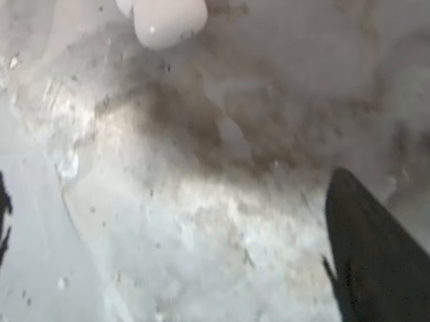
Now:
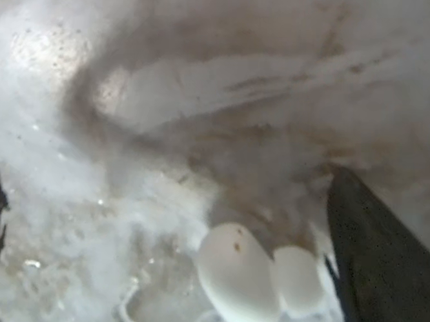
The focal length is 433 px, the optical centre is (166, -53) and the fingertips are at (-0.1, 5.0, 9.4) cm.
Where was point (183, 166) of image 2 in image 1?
out of view
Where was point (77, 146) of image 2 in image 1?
[347, 42]
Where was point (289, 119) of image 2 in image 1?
out of view
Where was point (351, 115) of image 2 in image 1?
out of view
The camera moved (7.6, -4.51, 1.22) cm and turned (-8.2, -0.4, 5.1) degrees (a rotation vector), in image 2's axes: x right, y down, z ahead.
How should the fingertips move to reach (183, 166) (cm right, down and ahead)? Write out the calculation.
Match in image 1: out of view, so can't triangulate
Estimated depth ≈ 10.6 cm
Right of the camera ≈ 0.4 cm
Down from the camera ≈ 5.0 cm
Offset = (right, down, depth) − fingertips = (0.4, 5.0, 10.6) − (-0.1, 5.0, 9.4) = (0.5, 0.0, 1.2) cm
Is that point where the fingertips would close? maybe
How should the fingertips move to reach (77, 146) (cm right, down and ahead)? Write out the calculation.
Match in image 1: (347, 42)
Lens distortion: small
Corrected for the turn = (347, 42) rotated by (8.2, 0.4, -5.1) degrees = (352, -37)
Shift in x = 352 − 77 = 275 px
Pixels from centre = 352 − 166 = 186 px
Depth = (focal length × move right − pixels from centre × move ahead) / shift = (433 × 7.6 − 186 × 1.22) / 275 = (3290.8 − 226.92) / 275 = 3063.88 / 275 = 11.1 cm
Right of the camera ≈ -2.3 cm
Down from the camera ≈ 4.8 cm
Offset = (right, down, depth) − fingertips = (-2.3, 4.8, 11.1) − (-0.1, 5.0, 9.4) = (-2.2, -0.2, 1.7) cm
Is that point where the fingertips would close? no
